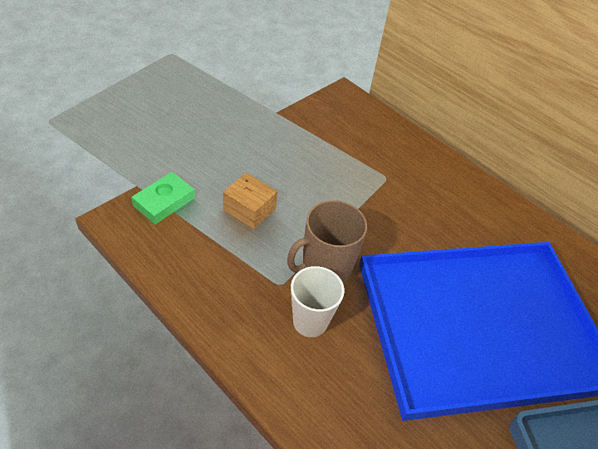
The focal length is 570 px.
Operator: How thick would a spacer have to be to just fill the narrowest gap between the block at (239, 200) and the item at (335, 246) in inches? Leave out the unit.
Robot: 3.6
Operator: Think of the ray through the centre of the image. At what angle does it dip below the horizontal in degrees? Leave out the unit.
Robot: 49
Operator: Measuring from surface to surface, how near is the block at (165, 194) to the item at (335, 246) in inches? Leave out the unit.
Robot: 8.1
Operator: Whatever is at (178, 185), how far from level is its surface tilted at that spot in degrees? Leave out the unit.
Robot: 0
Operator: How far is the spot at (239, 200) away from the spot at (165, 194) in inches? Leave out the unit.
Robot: 4.9
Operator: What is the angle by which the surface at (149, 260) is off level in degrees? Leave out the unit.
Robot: 0
